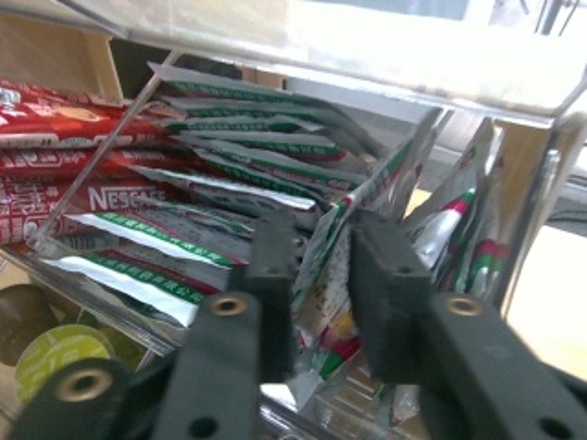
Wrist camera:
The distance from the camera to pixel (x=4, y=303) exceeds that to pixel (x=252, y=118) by 11.1 cm.
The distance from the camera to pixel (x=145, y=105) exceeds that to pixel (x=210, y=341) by 9.1 cm.
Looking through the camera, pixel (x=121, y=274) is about 12.4 cm away.
